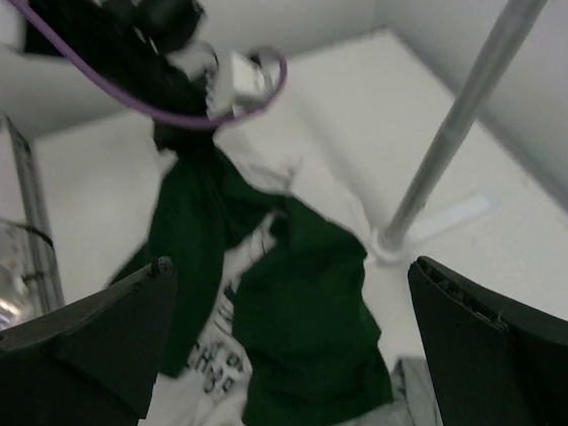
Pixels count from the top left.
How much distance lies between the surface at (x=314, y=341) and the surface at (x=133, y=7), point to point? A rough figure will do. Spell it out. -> Fifteen inches.
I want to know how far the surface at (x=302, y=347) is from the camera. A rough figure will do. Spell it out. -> Seventeen inches.
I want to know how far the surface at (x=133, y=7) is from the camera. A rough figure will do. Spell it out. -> Fourteen inches.
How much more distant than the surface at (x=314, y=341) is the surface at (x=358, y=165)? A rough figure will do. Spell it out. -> Eight inches.
